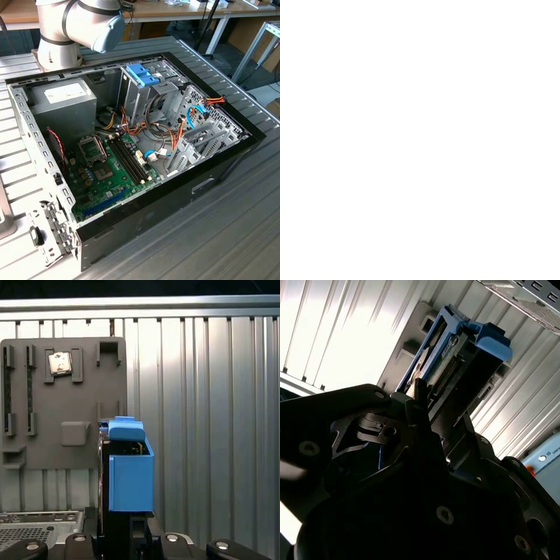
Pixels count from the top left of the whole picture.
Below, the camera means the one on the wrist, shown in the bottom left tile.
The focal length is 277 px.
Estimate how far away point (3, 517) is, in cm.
43.5
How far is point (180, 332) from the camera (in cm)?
46.7
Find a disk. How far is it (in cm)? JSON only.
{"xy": [129, 472], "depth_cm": 11.8}
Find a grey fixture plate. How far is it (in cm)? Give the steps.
Position in the image: (63, 403)
Endpoints: (62, 338), (62, 469)
Apparent size = 469 - 338 = 131 px
True size ≈ 21.7 cm
Depth = focal length * true size / apparent size = 277 * 21.7 / 131 = 45.9 cm
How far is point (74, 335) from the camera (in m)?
0.465
